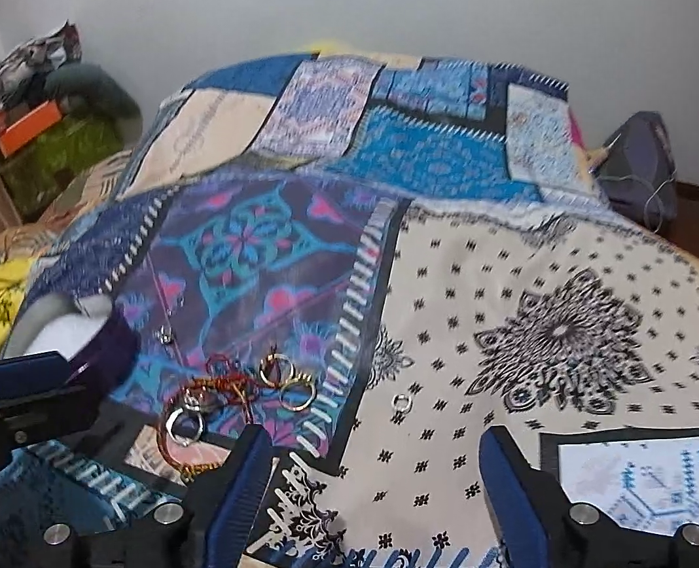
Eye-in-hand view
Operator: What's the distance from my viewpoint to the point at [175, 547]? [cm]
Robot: 6.1 cm
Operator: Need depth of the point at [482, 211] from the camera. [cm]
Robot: 32.5 cm
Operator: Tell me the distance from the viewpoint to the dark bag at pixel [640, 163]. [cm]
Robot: 104.8 cm
